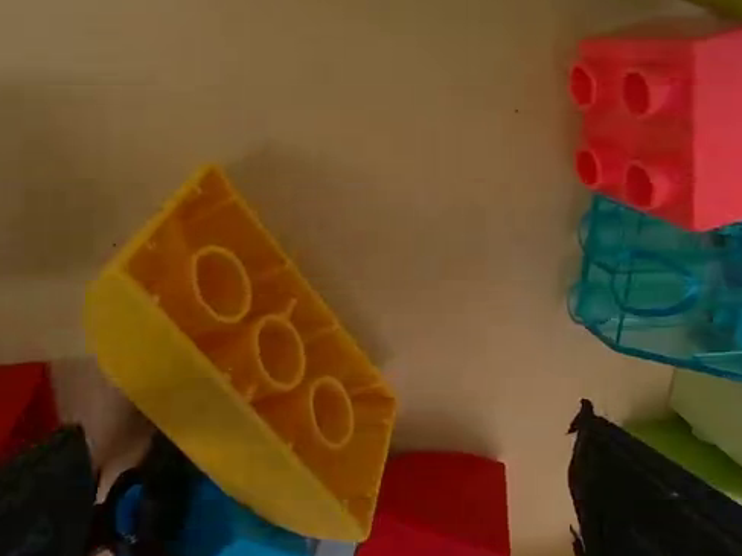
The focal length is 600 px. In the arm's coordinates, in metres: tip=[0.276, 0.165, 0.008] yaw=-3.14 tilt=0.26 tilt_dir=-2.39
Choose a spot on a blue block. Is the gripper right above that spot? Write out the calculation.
Blue block: pixel (236, 555)
Going straight down, the gripper lands at: (322, 419)
Gap right in the image ≈ -0.016 m
Gap up in the image ≈ -0.021 m
Image right, in the arm's axes = (cos(yaw), sin(yaw)) = (cos(-3.14), sin(-3.14)) = (-1.000, -0.002)
Image up, in the arm's axes = (-sin(yaw), cos(yaw)) = (0.002, -1.000)
Move = gap right · image right + gap up · image up = -0.016 · (-1.000, -0.002) + (-0.021) · (0.002, -1.000) = (0.016, 0.021) m
Goal = tip + move = (0.276, 0.165) + (0.016, 0.021) = (0.292, 0.186) m
Length of the move = √(0.016² + 0.021²) = 0.026 m
Lined up (within 0.02 m)? 0.026 ≥ 0.02, so no
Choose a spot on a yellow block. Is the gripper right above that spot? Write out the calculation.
Yellow block: pixel (206, 326)
Going straight down, the gripper lands at: (322, 419)
Gap right in the image ≈ -0.019 m
Gap up in the image ≈ 0.020 m
Image right, in the arm's axes = (cos(yaw), sin(yaw)) = (cos(-3.14), sin(-3.14)) = (-1.000, -0.002)
Image up, in the arm's axes = (-sin(yaw), cos(yaw)) = (0.002, -1.000)
Move = gap right · image right + gap up · image up = -0.019 · (-1.000, -0.002) + 0.020 · (0.002, -1.000) = (0.019, -0.020) m
Goal = tip + move = (0.276, 0.165) + (0.019, -0.020) = (0.295, 0.145) m
Length of the move = √(0.019² + (-0.020)²) = 0.028 m
Lined up (within 0.02 m)? 0.028 ≥ 0.02, so no
